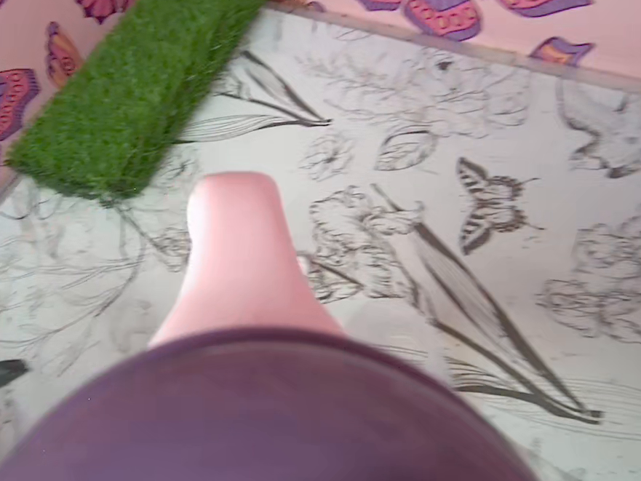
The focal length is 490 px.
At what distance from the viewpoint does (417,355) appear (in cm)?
41.5

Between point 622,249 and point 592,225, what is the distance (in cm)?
2.7

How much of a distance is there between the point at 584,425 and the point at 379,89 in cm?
34.9

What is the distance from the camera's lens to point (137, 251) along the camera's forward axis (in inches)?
20.19

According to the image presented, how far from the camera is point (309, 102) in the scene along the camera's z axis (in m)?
0.561

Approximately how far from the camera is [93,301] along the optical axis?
495mm

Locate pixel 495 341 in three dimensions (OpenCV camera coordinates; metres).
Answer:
(0.135, 0.073, 0.410)

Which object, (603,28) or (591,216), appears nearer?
(591,216)

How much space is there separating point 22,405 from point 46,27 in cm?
47.9

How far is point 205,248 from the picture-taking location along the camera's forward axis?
0.277 feet

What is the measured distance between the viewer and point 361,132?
52.7 centimetres

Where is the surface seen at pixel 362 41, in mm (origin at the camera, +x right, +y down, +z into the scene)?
(47, -222, 588)

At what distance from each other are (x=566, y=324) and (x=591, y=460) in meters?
0.090

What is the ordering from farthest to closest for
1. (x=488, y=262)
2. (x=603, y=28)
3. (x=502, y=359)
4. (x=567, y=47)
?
1. (x=567, y=47)
2. (x=603, y=28)
3. (x=488, y=262)
4. (x=502, y=359)

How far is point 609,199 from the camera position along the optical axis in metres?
0.447

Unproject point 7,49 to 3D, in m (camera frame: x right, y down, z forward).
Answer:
(-0.422, -0.239, 0.606)

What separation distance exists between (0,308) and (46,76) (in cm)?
33.6

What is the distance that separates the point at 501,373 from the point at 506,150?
0.647 ft

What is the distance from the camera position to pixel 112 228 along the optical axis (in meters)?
0.535

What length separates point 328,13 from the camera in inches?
25.65

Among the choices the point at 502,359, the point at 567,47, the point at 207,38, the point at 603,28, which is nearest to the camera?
the point at 502,359

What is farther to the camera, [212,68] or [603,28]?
[212,68]

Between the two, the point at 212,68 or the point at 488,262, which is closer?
the point at 488,262
